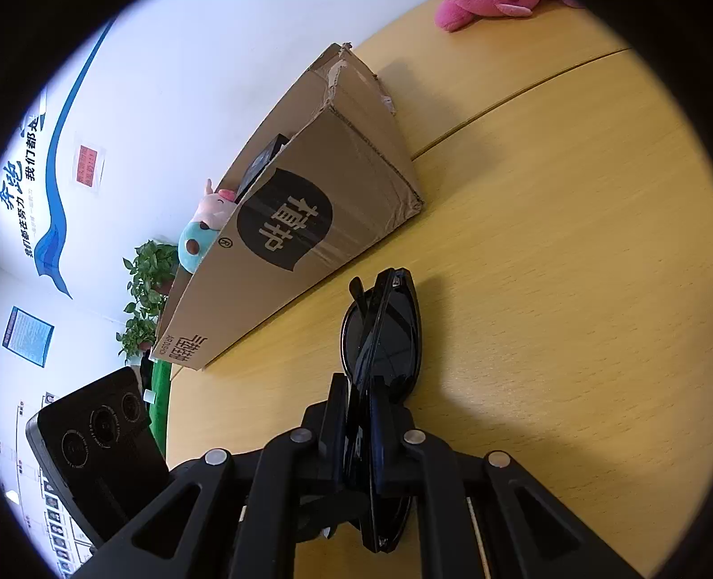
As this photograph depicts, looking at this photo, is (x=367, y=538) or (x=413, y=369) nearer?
(x=367, y=538)

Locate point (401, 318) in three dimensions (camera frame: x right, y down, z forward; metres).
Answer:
(0.020, 0.013, 0.121)

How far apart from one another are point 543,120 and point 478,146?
1.91 inches

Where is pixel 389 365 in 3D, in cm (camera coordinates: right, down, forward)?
(1.4, 3.3, 11.7)

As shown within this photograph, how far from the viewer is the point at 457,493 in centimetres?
4.8

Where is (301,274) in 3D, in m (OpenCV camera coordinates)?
(-0.037, -0.010, 0.183)

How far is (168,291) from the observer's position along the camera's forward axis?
1234 millimetres

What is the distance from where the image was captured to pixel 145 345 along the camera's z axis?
178.9 cm

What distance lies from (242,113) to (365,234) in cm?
95.2

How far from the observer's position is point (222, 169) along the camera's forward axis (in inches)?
37.44

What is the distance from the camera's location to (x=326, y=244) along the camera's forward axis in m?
0.160

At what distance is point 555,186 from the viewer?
0.330ft

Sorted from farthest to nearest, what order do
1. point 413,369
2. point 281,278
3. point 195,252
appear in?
point 195,252
point 281,278
point 413,369

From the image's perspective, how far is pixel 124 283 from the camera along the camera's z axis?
1.410m

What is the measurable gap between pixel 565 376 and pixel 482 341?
3.9cm

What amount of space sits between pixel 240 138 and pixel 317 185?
0.990m

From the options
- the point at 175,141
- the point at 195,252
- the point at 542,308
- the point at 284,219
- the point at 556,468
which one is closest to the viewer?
the point at 556,468

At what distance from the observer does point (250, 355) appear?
0.259 meters

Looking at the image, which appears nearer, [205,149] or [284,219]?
[284,219]

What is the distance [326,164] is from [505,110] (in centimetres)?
13.1

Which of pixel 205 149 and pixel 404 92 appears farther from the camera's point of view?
pixel 205 149

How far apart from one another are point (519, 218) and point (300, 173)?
0.342 ft

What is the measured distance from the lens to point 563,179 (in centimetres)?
9.8
